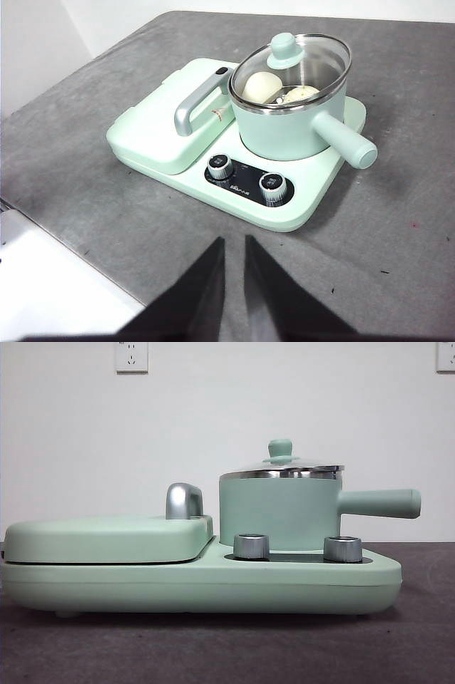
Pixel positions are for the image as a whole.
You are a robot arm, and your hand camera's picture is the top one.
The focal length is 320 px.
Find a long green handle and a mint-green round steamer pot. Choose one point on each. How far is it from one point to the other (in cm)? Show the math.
Long green handle: pixel (344, 139), depth ~ 35.2 cm
Mint-green round steamer pot: pixel (287, 132), depth ~ 39.8 cm
Offset across the image ~ 5.6 cm
Depth offset = 39.8 - 35.2 = 4.6 cm
Distance = sqrt(offset across the image**2 + depth offset**2) = sqrt(5.6**2 + 4.6**2) = 7.2 cm
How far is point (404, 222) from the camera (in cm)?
40.0
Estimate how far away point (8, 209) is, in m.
0.583
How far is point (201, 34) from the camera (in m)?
0.915
